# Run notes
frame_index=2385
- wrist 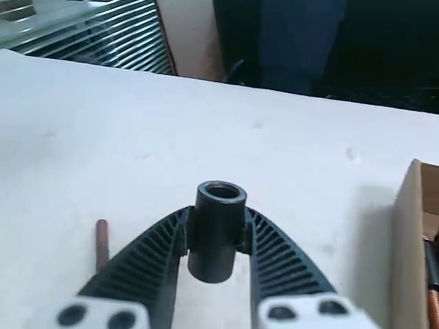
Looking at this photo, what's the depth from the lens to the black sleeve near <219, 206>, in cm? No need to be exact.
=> Approximately 12 cm.
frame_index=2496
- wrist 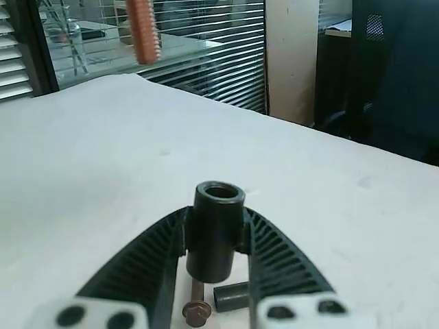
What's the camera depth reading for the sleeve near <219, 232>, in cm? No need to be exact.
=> Approximately 13 cm.
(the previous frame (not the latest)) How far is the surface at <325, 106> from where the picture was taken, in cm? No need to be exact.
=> Approximately 46 cm.
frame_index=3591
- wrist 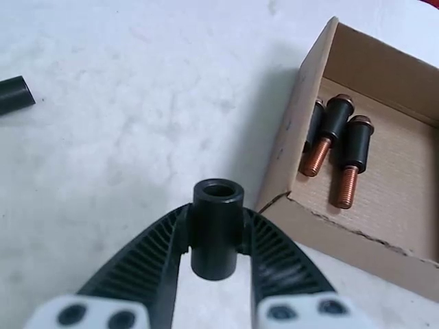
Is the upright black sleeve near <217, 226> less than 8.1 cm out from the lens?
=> No.
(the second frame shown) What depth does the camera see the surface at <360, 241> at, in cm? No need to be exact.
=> Approximately 31 cm.
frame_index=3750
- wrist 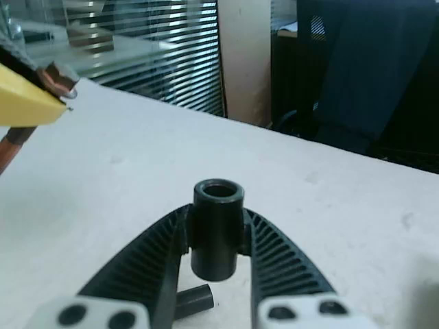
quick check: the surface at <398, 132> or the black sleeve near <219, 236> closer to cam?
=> The black sleeve near <219, 236>.
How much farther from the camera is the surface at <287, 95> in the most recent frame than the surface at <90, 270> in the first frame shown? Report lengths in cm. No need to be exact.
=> 132 cm.
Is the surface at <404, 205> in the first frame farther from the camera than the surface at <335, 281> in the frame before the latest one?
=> Yes.
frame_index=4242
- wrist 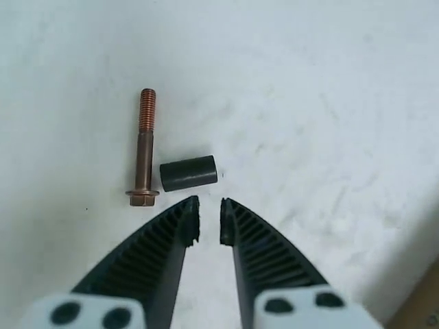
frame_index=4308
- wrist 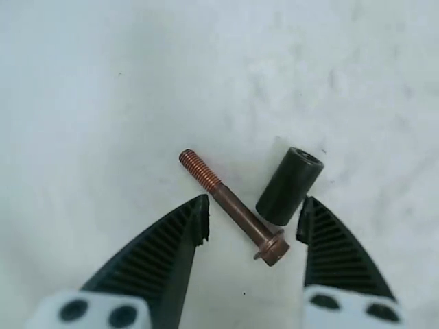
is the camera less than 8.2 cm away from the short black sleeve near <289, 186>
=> No.
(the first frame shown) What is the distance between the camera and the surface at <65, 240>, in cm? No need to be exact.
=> Approximately 27 cm.
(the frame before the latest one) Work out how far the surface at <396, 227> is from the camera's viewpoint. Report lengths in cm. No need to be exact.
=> Approximately 20 cm.
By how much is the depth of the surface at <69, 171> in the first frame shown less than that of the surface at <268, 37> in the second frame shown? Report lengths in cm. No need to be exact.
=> 114 cm.
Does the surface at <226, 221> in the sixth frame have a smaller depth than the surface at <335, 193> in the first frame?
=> Yes.
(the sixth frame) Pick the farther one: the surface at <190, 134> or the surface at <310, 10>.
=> The surface at <190, 134>.
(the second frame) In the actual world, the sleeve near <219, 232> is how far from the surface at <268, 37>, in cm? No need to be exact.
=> Approximately 151 cm.
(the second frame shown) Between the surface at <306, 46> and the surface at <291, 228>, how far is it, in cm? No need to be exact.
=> Approximately 171 cm.
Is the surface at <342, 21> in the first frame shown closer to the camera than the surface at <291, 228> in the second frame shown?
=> No.
